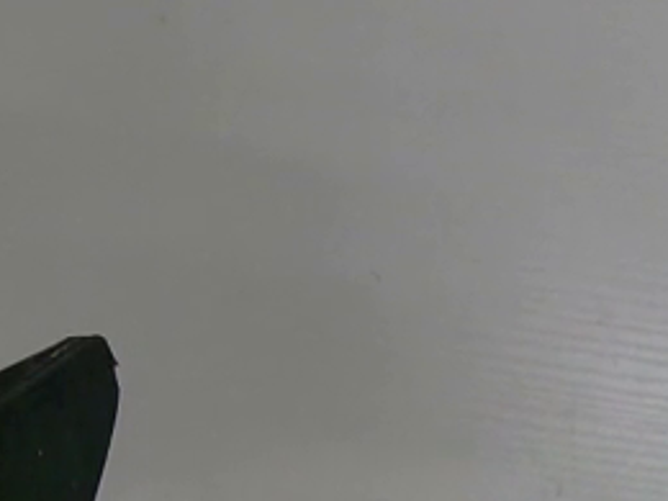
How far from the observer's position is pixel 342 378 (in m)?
0.26

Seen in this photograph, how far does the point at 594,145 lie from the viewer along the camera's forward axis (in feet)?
0.92

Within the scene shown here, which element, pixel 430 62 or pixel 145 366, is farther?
pixel 430 62

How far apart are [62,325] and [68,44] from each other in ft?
0.27

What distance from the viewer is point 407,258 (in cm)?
27.3

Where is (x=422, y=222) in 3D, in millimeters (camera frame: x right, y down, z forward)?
(25, -8, 276)

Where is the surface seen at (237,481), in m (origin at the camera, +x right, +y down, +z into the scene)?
(-0.024, 0.058, 0.258)

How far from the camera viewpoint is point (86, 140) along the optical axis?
28.8 centimetres

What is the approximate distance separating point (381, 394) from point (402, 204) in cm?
5.3

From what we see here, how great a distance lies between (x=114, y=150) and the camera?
0.29 meters

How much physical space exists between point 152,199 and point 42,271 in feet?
0.11

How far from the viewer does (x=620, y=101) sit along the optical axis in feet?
0.93

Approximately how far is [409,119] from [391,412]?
8.3 centimetres

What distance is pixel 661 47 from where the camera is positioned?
0.29 meters

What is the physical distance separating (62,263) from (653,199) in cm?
16.2

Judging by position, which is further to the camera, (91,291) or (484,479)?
(91,291)

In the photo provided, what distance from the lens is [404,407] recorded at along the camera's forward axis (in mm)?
261

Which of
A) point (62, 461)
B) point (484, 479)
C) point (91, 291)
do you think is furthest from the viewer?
point (91, 291)

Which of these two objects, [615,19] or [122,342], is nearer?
[122,342]

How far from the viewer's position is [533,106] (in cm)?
28.4

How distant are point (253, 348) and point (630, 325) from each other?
0.331 feet

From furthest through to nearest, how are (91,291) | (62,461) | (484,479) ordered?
(91,291)
(484,479)
(62,461)

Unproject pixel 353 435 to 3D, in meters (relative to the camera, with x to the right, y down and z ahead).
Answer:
(0.005, 0.047, 0.260)
